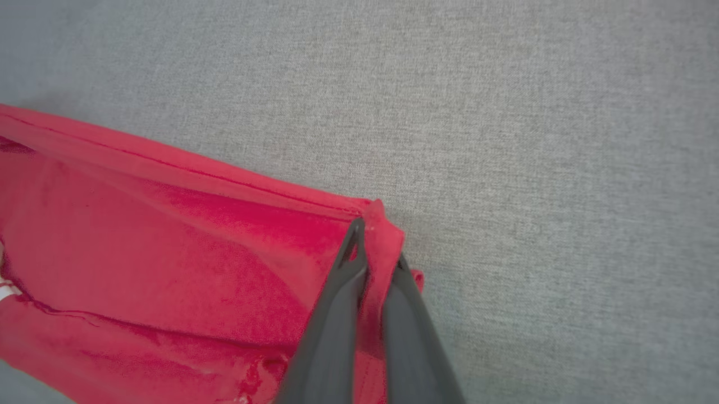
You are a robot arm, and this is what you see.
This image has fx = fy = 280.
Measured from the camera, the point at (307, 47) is 17 centimeters away.
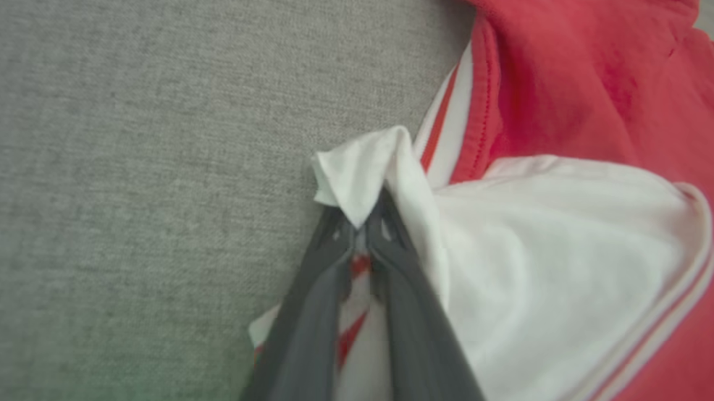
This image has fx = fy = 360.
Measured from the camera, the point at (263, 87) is 11 centimeters away.
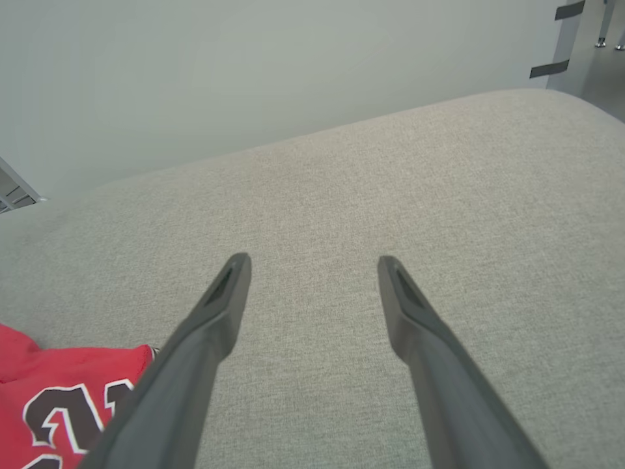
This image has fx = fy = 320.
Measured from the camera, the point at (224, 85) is 59 centimeters away.
